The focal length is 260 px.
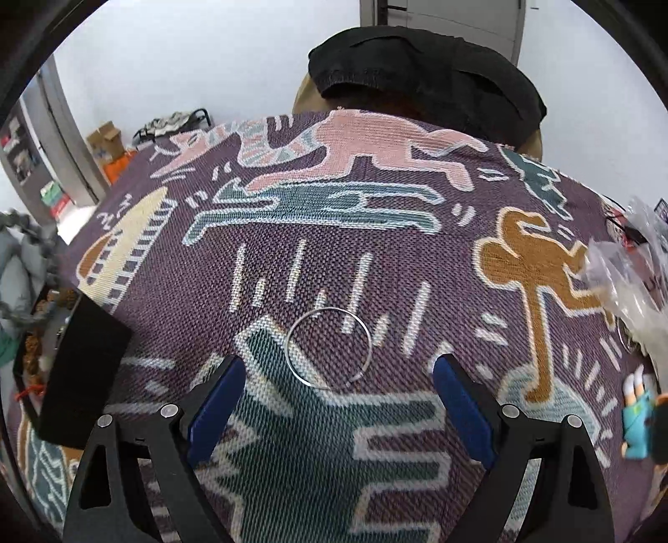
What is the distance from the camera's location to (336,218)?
0.656ft

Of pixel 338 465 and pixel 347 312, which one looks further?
pixel 347 312

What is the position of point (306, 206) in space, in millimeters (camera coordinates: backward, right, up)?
(-209, -27, 68)

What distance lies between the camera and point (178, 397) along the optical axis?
12.8cm

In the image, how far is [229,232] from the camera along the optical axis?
0.654ft

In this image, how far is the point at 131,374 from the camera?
13.4 centimetres

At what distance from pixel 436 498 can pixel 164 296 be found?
228mm

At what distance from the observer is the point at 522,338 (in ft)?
0.46

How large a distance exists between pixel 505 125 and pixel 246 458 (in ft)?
1.76

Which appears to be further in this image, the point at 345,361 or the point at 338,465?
the point at 345,361

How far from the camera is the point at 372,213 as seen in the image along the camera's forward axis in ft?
0.66

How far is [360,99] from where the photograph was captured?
37.3 cm

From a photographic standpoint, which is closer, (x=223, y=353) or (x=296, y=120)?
(x=223, y=353)

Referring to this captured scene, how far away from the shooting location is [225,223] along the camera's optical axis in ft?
0.68

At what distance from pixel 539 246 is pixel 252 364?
253mm

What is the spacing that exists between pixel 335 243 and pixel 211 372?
0.405ft

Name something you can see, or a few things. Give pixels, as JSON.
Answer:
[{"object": "thin silver bangle", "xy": [329, 348]}]

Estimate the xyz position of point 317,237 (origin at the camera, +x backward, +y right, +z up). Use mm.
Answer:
(-191, -16, 38)
